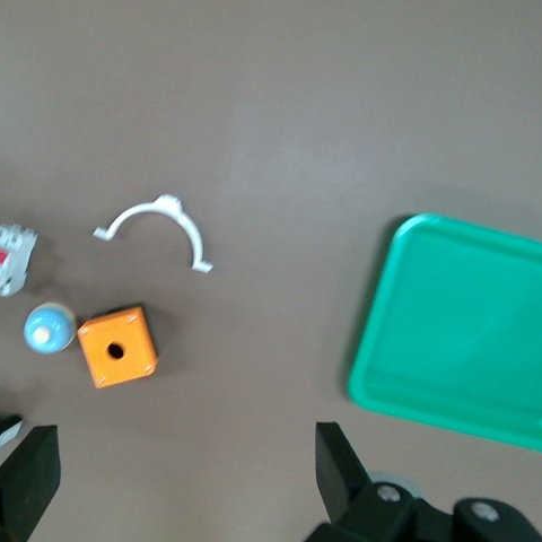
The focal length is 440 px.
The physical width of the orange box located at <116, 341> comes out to 0.081 meters.
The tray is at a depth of 0.583 meters.
